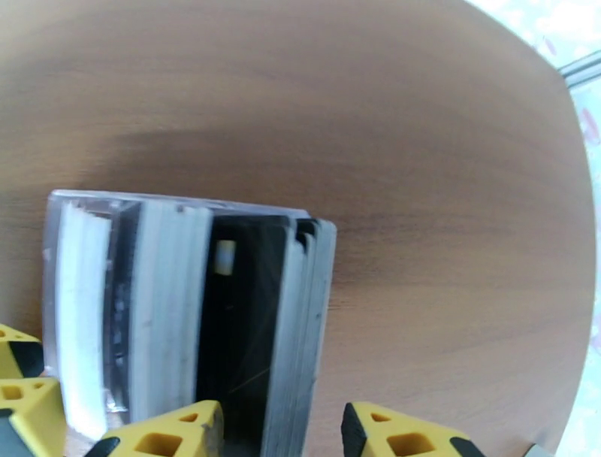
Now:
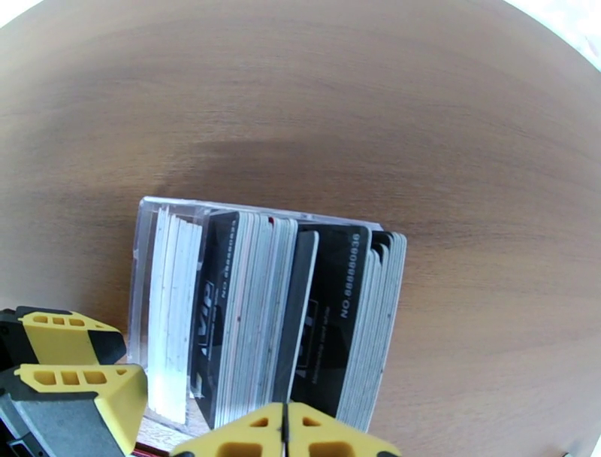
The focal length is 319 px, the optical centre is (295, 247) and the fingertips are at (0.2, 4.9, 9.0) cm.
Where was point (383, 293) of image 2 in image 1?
[310, 290]
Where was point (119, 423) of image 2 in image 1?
[40, 443]
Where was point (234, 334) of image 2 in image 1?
[143, 341]
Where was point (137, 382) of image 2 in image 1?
[55, 397]
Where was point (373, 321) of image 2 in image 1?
[299, 323]
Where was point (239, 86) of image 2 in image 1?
[170, 75]
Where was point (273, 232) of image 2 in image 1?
[182, 223]
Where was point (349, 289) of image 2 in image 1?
[272, 286]
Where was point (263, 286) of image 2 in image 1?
[172, 286]
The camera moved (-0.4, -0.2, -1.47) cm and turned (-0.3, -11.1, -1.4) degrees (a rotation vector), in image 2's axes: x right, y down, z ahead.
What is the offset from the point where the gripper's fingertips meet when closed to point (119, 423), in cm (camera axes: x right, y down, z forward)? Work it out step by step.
Match in image 1: (40, 443)
Lens distortion: too large to triangulate
Depth by eye: about 9.0 cm
Right of the camera: about -6.6 cm
Down from the camera: about 6.6 cm
Offset = (right, down, depth) - fingertips = (-6.6, 6.6, 9.0) - (0.2, 4.9, 9.0) = (-6.8, 1.7, 0.0) cm
Between the fingers? no
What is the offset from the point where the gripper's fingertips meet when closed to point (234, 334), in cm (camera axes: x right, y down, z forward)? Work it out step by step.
Match in image 1: (143, 341)
Lens distortion: too large to triangulate
Depth by eye: about 10.3 cm
Right of the camera = (x - centre x) * depth / focal length = (234 - 295) * 10.3 / 319 = -2.0 cm
Down from the camera = (y - centre y) * depth / focal length = (334 - 247) * 10.3 / 319 = 2.8 cm
Offset = (right, down, depth) - fingertips = (-2.0, 2.8, 10.3) - (0.2, 4.9, 9.0) = (-2.2, -2.1, 1.3) cm
Between the fingers? no
